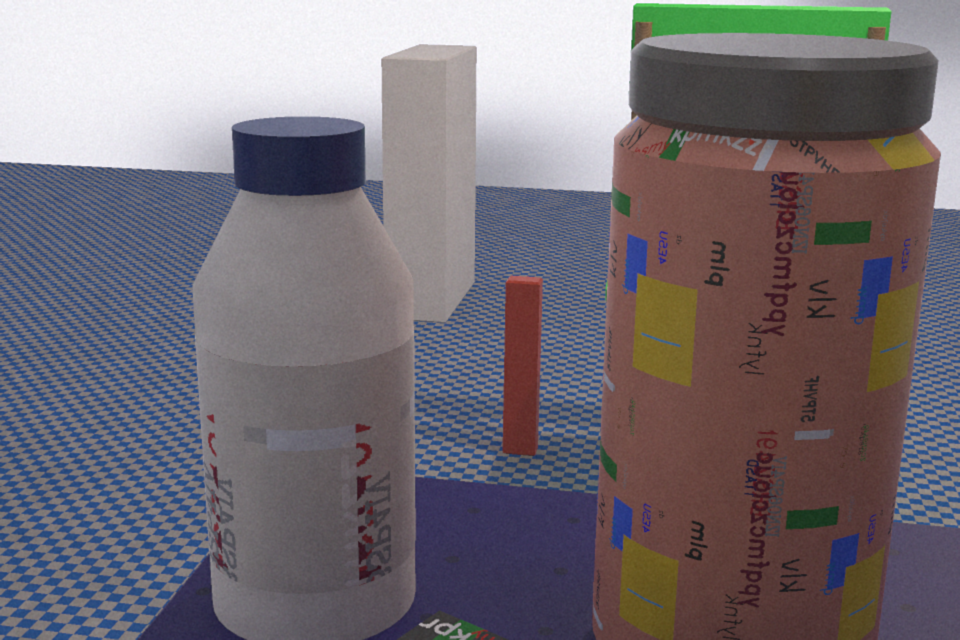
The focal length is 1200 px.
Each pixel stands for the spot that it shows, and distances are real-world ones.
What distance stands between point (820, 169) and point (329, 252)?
10.6cm

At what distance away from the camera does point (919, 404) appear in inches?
101.90

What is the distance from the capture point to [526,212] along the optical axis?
14.215 feet

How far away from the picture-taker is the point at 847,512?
24.2 cm

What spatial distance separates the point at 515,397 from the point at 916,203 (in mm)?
2054

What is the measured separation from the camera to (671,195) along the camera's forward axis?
9.03 inches

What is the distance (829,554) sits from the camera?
0.799ft

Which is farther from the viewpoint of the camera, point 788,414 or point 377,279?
point 377,279

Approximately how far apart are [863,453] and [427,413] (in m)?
2.283

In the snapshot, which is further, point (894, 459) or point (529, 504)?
point (529, 504)

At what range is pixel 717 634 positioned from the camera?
249mm

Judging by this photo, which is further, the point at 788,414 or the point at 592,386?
the point at 592,386

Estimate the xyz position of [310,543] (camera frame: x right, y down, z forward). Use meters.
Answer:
(-0.039, 0.052, 0.276)

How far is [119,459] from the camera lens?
2.273 metres

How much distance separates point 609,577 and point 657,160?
0.096 metres

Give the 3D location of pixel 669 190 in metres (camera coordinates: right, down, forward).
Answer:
(0.036, -0.025, 0.229)

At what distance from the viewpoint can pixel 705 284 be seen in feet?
0.752
